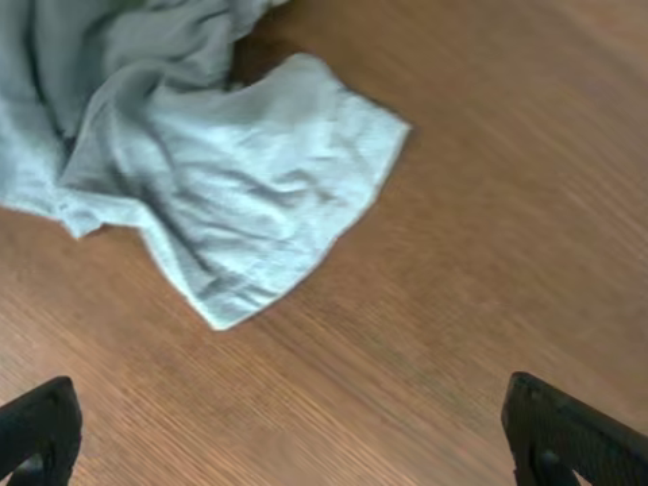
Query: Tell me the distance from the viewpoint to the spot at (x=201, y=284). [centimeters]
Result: 21.2 cm
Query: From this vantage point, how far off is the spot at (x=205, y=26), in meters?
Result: 0.226 m
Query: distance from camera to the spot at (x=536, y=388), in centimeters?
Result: 8.7 cm
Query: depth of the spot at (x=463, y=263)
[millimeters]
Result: 247 mm
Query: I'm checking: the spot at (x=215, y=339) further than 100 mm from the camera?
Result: yes
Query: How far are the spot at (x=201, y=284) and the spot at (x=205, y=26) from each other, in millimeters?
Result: 135 mm
